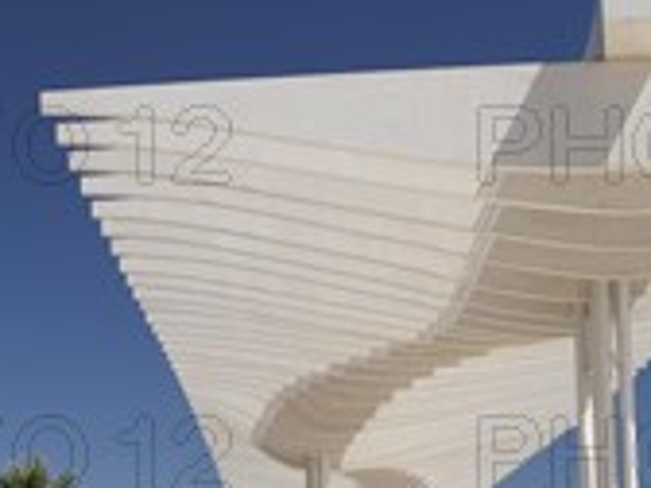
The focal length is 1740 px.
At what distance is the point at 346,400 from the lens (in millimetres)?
44462

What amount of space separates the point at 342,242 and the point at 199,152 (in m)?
4.80

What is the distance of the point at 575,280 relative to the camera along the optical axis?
30795 millimetres

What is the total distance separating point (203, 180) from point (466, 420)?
27.0 metres

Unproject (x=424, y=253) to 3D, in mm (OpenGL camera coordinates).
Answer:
(1684, -186, -30897)

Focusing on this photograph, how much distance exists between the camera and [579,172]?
81.8ft

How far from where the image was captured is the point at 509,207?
87.4 feet

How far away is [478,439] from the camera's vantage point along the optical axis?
57.6 m

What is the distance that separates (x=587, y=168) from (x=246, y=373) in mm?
20809

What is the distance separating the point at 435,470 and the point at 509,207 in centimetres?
3719

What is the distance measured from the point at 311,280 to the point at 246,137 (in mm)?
7809

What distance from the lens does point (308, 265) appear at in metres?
32.1

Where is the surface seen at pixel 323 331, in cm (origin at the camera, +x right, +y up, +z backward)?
(-6, -188, -3770)

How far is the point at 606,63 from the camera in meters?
24.9

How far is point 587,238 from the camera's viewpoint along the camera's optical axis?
28.2 meters

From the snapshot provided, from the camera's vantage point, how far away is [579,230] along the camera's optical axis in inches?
1102

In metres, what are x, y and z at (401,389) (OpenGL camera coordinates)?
(1.84, -3.60, -43.50)

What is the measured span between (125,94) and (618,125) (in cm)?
691
